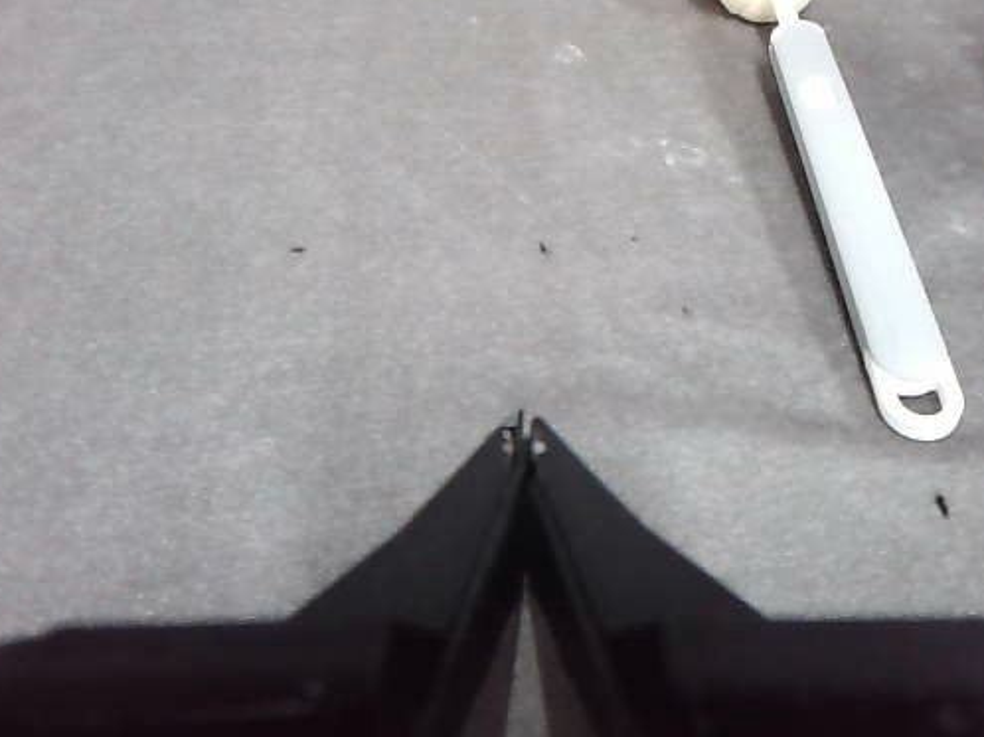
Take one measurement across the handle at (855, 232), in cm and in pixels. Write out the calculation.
Real span ≈ 2.0 cm
Opposite edges: (829, 241), (896, 219)
Span in pixels = sqrt((896 - 829)^2 + (241 - 219)^2) = 71 px
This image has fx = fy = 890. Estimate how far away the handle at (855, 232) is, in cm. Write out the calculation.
Distance from the camera = focal length * real span / span in pixels = 890 * 2.0 / 71 = 25.1 cm
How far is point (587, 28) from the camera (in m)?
0.361
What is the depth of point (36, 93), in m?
0.317
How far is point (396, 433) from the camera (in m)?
0.219
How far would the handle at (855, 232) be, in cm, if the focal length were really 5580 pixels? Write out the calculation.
Distance from the camera = focal length * real span / span in pixels = 5580 * 2.0 / 71 = 157.2 cm
